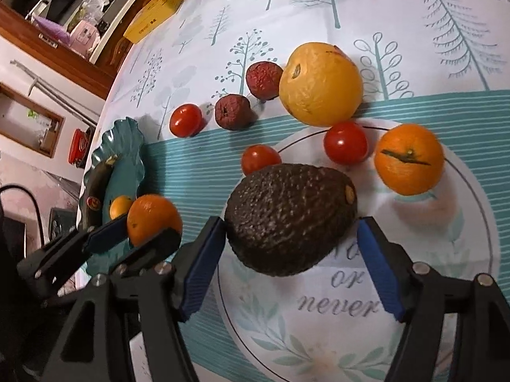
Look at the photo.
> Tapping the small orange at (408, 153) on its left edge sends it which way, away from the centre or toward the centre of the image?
away from the centre
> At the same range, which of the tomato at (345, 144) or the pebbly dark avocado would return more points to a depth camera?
the pebbly dark avocado
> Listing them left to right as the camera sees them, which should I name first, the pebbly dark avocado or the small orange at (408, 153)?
the pebbly dark avocado
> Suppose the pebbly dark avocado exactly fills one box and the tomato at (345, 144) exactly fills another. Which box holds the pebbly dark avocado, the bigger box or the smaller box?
the bigger box
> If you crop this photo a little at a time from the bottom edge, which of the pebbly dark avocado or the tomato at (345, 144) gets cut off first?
the pebbly dark avocado
